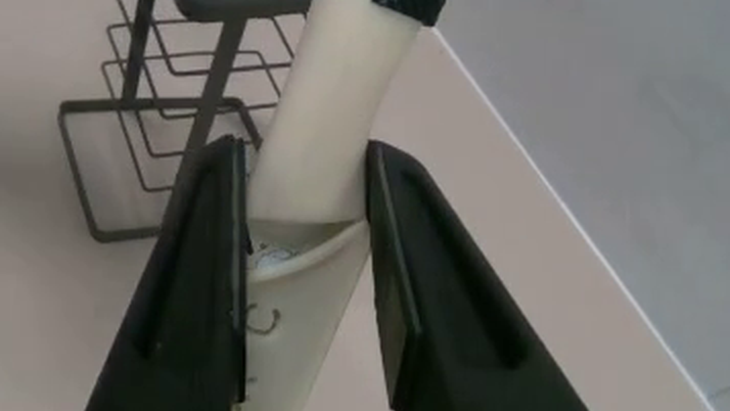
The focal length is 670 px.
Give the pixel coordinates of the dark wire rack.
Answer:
[215, 39]

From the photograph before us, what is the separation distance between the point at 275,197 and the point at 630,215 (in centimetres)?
58.7

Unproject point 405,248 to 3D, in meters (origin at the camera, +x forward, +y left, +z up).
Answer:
(0.099, -0.006, -0.006)

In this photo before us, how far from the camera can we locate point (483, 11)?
0.740m

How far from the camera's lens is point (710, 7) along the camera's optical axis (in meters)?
0.576

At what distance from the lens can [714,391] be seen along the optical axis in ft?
2.014

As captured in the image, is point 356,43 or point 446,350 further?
point 356,43

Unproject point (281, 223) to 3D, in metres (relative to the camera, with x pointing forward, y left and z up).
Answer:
(0.116, 0.015, -0.003)

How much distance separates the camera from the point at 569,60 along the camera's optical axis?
67.2 centimetres

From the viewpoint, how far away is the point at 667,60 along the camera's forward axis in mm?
605

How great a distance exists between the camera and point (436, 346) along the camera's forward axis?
0.273 feet

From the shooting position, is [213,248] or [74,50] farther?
[74,50]

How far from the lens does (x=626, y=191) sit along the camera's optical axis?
647mm

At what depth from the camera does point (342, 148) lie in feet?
0.383

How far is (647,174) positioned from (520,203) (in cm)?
11.0

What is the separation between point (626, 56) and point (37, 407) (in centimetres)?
55.3

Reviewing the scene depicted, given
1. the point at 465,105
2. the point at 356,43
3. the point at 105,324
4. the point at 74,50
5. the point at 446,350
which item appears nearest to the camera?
the point at 446,350

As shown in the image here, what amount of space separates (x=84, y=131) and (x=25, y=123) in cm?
4.3
